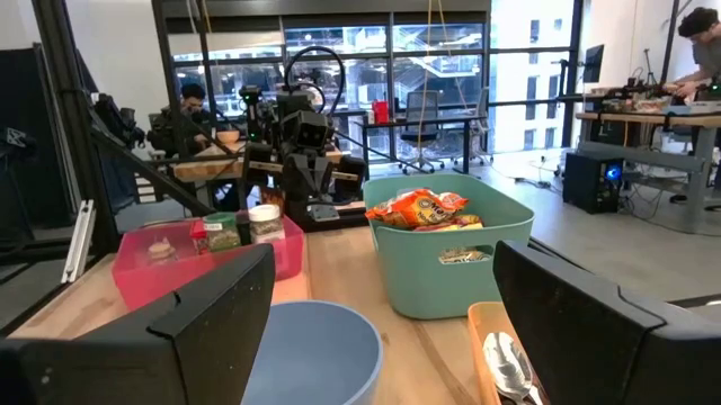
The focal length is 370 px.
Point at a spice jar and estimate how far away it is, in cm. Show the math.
Pixel: (264, 214)
Endpoints: (250, 226), (281, 220)
Size in the image = sqrt((281 - 250)**2 + (226 - 220)**2) = 32 px
Real size ~ 4.5 cm
Distance = focal length * real size / size in the image = 370 * 4.5 / 32 = 52.0 cm
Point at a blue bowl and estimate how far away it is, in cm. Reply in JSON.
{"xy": [319, 359], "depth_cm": 34.2}
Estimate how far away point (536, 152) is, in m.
5.130
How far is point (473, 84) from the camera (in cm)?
514.0
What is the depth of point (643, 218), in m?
3.035
